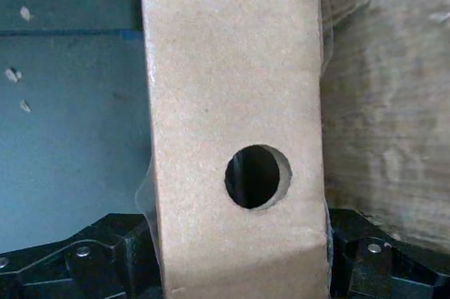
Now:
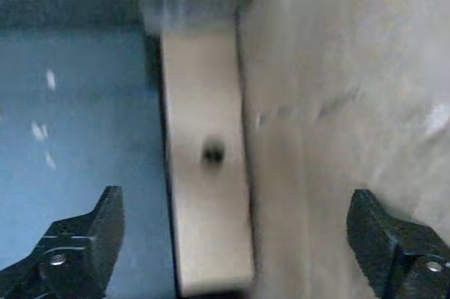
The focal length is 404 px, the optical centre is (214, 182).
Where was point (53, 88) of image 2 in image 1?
[27, 24]
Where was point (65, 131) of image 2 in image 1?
[41, 75]
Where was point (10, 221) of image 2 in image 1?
out of view
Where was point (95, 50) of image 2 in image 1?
out of view
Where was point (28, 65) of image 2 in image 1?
out of view
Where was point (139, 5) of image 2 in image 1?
out of view
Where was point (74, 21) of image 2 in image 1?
out of view
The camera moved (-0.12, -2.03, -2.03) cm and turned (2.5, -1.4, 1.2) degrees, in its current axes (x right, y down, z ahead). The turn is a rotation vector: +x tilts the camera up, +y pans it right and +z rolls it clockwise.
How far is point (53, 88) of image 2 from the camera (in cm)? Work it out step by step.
In image 1: (27, 24)
Lens distortion: small
With the camera's turn undone = (27, 24) rotated by (-2.5, 1.4, -1.2) degrees = (39, 49)
Disparity in y = 49 - 88 = -39 px
Pixels from centre = 49 - 182 = -133 px
Depth = (focal length * move down - pixels from centre * move ahead) / disparity = (404 * (-2.03) - (-133) * (-2.03)) / (-39) = (-820.12 - 269.99) / (-39) = -1090.11 / (-39) = 28.0 cm
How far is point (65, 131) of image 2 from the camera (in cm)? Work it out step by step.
In image 1: (41, 75)
Lens distortion: small
With the camera's turn undone = (41, 75) rotated by (-2.5, 1.4, -1.2) degrees = (52, 98)
Disparity in y = 98 - 131 = -33 px
Pixels from centre = 98 - 182 = -84 px
Depth = (focal length * move down - pixels from centre * move ahead) / disparity = (404 * (-2.03) - (-84) * (-2.03)) / (-33) = (-820.12 - 170.52) / (-33) = -990.64 / (-33) = 30.0 cm
